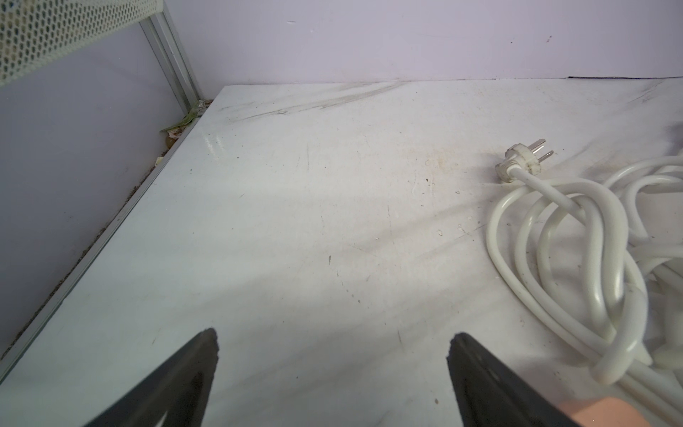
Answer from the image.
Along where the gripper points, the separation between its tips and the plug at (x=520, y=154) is 0.15 m.
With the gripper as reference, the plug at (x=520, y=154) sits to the right.
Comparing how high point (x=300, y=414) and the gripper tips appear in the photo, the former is lower.
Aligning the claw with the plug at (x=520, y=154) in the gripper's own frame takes 0.17 m to the right and 0.03 m up.
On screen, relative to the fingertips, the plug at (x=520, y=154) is higher.
